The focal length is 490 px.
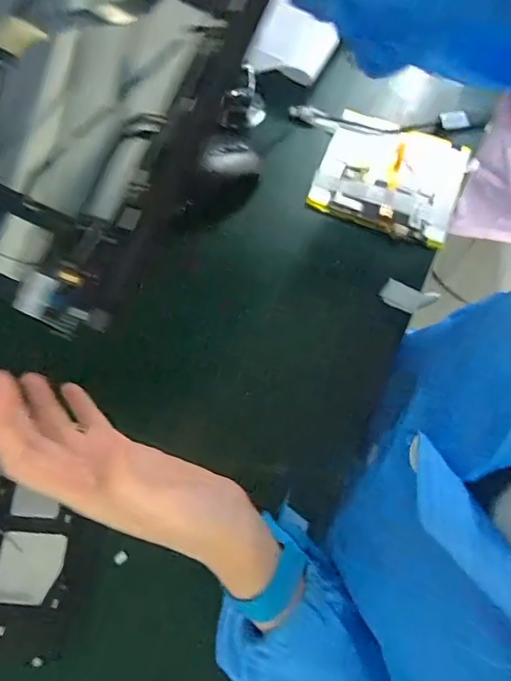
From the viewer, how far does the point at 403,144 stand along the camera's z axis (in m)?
0.485

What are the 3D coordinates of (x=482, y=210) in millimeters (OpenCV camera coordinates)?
(424, -242, 923)

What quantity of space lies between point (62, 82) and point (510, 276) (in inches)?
43.86

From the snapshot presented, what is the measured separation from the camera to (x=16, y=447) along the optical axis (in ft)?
0.753

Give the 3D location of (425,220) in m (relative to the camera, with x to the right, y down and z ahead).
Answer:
(0.156, -0.110, 0.454)

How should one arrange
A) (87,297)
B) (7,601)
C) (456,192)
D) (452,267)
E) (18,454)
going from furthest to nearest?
1. (452,267)
2. (456,192)
3. (7,601)
4. (87,297)
5. (18,454)

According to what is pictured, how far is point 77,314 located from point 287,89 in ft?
1.248

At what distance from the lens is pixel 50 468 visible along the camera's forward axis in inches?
9.17

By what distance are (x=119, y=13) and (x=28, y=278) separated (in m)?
0.150

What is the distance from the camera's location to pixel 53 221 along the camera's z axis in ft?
0.873

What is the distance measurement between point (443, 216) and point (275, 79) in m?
0.224

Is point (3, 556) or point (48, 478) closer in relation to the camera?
point (48, 478)

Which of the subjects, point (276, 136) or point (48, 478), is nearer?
point (48, 478)

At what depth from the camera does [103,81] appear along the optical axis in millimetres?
288

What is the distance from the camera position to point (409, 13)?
11.68 inches

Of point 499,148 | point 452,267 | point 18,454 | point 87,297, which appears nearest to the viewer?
point 18,454

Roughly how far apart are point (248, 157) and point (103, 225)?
23.6cm

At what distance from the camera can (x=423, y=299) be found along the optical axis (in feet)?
1.399

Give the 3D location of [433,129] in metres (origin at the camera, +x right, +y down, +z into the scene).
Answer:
(0.180, -0.213, 0.498)

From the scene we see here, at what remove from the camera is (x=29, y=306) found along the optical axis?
10.42 inches

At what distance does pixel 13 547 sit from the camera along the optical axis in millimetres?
325

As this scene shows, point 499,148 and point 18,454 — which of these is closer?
point 18,454

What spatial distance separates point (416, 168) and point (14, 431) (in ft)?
1.381
